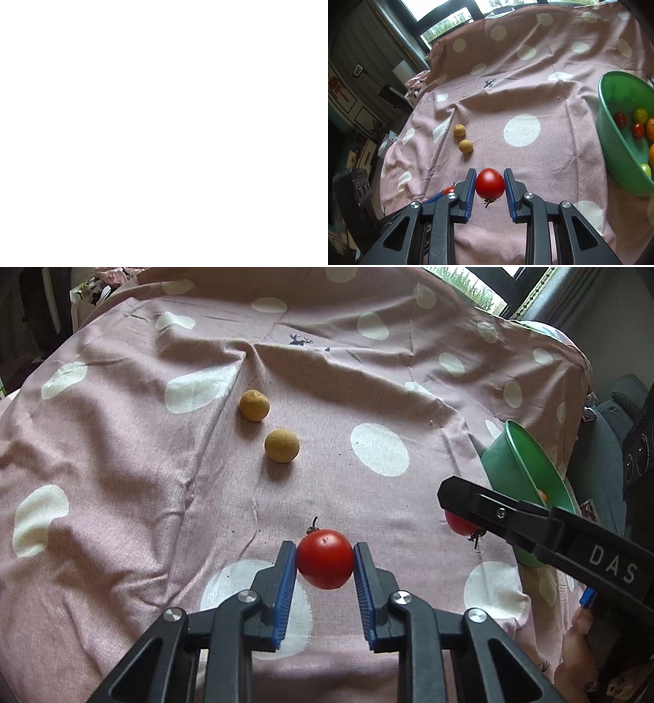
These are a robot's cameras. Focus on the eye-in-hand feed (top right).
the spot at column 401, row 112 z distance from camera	151.6cm
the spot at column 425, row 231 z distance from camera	5.5cm
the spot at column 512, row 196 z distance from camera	8.0cm
